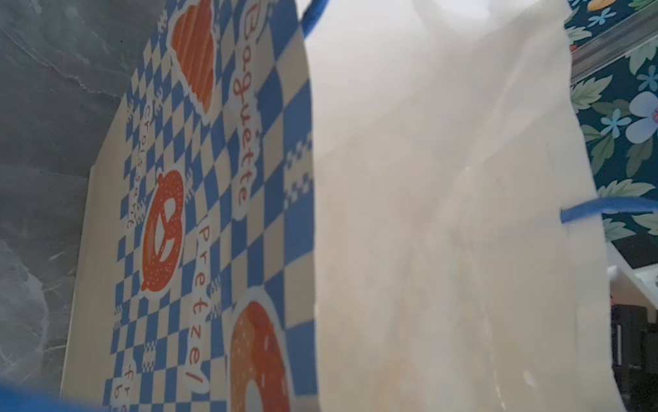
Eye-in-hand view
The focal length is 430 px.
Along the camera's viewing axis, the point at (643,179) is 73.9 cm out.
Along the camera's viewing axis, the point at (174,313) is 11.5 cm out.
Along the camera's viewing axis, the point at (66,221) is 30.1 cm out.
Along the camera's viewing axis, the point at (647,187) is 73.5 cm out.
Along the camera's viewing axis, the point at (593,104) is 80.1 cm out.
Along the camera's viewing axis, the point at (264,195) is 8.4 cm out.
